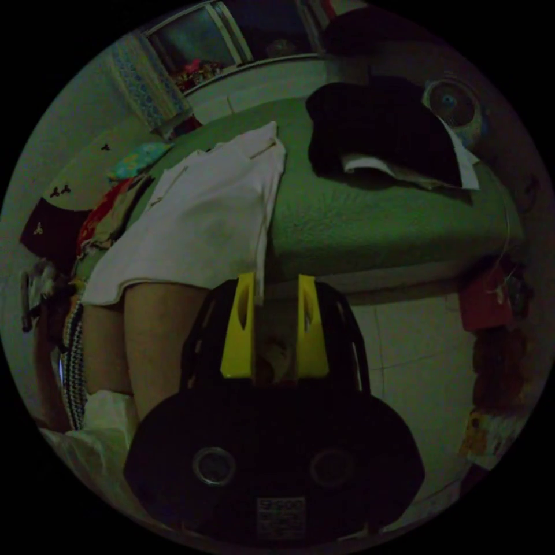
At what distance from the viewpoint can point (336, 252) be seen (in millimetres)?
259

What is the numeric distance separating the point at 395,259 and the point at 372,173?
0.160 meters

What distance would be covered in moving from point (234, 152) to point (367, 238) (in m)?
0.393

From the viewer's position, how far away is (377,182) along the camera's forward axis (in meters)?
0.207

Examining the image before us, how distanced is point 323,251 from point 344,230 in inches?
1.94

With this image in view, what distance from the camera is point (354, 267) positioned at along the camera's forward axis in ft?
0.990

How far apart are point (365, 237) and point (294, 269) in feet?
0.462

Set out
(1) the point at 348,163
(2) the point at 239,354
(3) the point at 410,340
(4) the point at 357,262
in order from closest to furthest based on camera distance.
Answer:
(2) the point at 239,354 → (1) the point at 348,163 → (4) the point at 357,262 → (3) the point at 410,340

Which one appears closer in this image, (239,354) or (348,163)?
(239,354)

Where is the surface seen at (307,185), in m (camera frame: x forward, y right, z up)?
(0.239, 0.046, 0.159)

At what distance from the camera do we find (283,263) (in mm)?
295

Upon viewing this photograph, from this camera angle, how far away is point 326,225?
0.761 ft

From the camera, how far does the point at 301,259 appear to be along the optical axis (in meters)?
0.282

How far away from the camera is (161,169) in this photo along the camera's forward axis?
0.603m

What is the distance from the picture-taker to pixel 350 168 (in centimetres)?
18.8

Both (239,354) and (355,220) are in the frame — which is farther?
(355,220)

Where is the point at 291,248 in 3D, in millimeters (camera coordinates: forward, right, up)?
(263, 18, 56)

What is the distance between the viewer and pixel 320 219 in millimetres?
231

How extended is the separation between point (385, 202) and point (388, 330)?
559 millimetres

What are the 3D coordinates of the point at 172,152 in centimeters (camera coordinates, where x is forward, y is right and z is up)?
(76.5, -74.9, 90.9)

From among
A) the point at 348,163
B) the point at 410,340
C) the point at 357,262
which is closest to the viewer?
the point at 348,163

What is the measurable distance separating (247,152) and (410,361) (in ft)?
2.942

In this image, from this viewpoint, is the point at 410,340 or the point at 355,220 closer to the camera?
the point at 355,220
